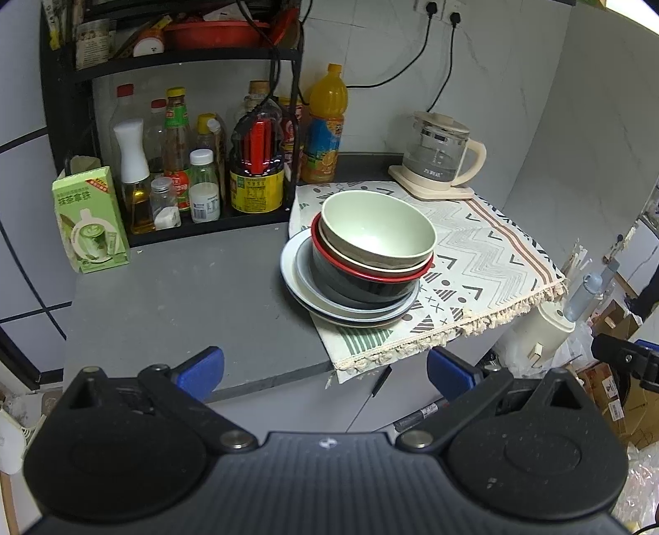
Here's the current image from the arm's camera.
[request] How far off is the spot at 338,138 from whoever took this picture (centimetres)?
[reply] around 63 cm
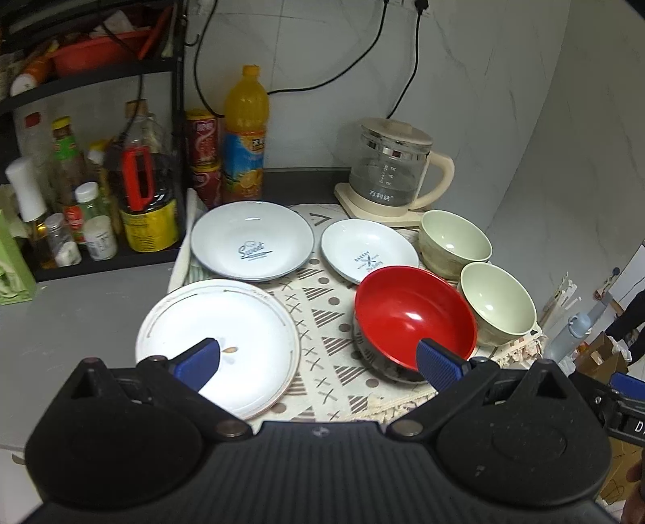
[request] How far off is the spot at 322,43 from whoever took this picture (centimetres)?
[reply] around 46 cm
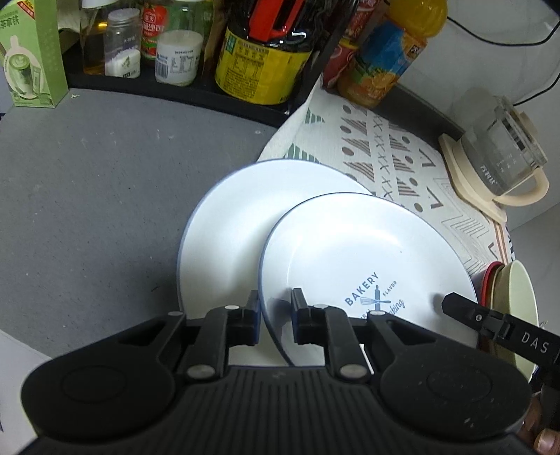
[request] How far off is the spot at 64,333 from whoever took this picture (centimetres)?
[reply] around 14 cm
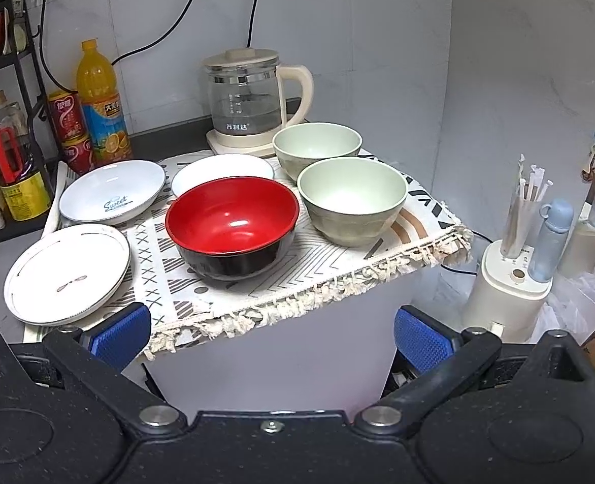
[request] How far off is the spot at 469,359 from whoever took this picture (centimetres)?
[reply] around 8 cm
